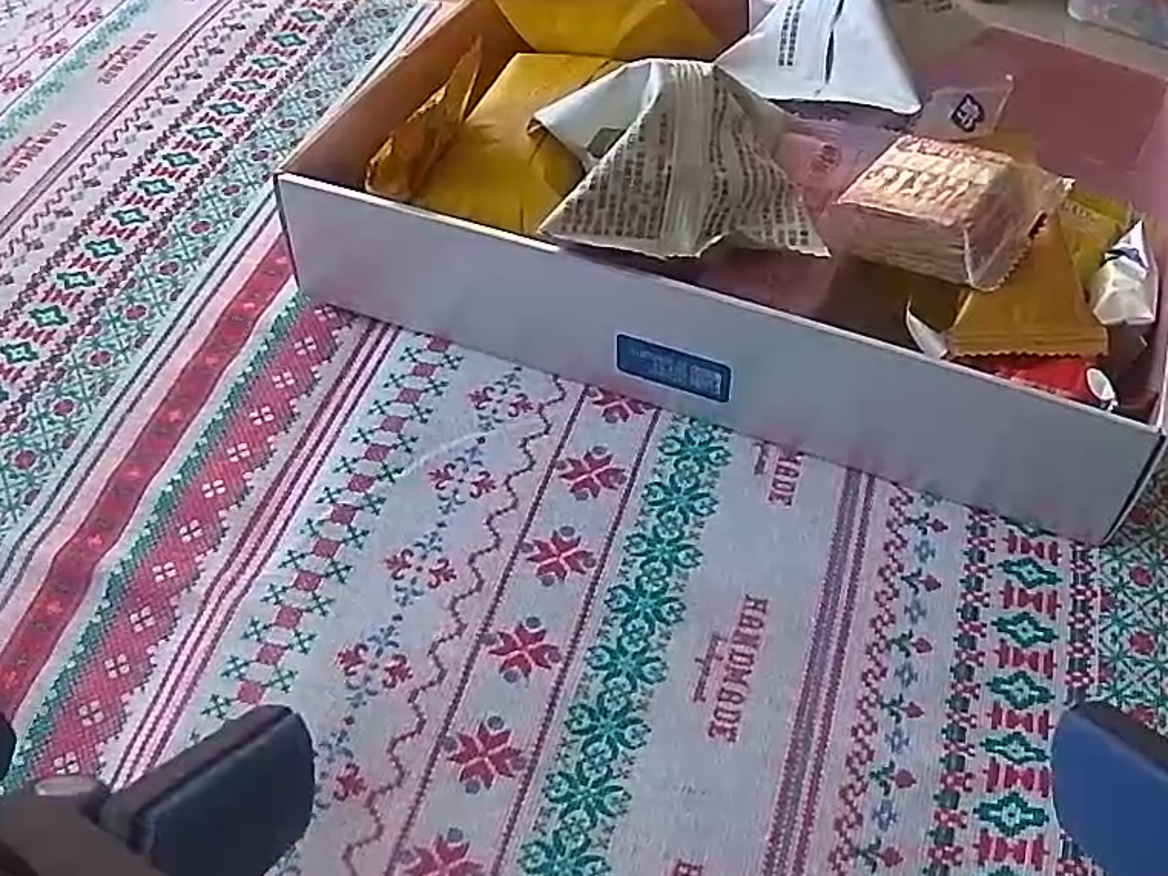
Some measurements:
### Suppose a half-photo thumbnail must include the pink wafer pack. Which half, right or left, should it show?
Right.

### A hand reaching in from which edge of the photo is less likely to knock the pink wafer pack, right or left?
Left.

